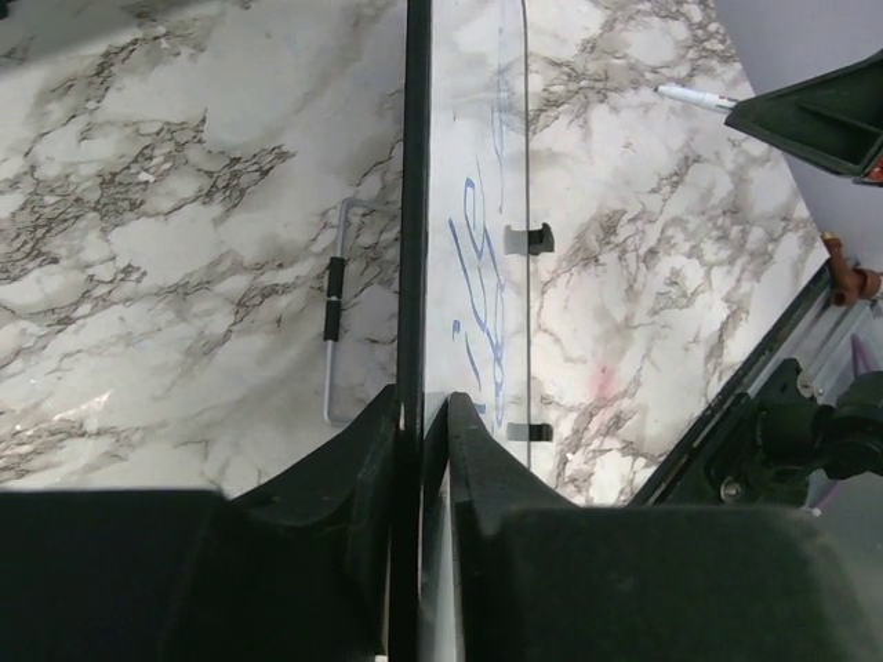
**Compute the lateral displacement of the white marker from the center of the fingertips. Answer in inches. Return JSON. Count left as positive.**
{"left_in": -7.0}

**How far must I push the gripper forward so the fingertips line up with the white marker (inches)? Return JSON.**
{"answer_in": 10.0}

